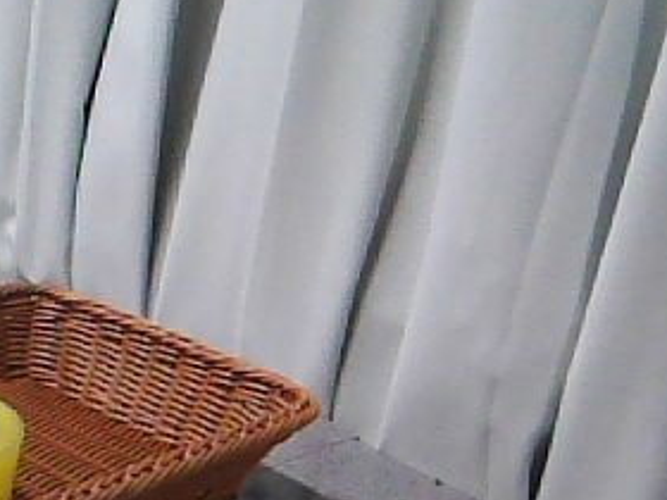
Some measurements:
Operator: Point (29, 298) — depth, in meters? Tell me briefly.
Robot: The distance from the camera to point (29, 298) is 0.737 meters.
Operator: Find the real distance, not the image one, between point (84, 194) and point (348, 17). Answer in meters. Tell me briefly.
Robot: Measured in 3D, the distance from point (84, 194) to point (348, 17) is 0.268 meters.
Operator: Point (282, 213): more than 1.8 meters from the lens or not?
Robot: no
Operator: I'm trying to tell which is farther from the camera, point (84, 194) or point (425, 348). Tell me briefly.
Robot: When point (84, 194) and point (425, 348) are compared by camera distance, the farther is point (84, 194).
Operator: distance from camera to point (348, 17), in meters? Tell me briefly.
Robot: The camera sees point (348, 17) at a depth of 0.779 meters.
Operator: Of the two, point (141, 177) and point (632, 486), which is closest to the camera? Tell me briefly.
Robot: From the camera's viewpoint, the closer of point (141, 177) and point (632, 486) is point (632, 486).
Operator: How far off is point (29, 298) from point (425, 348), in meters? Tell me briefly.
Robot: A string stretched from point (425, 348) to point (29, 298) would measure 0.254 meters.
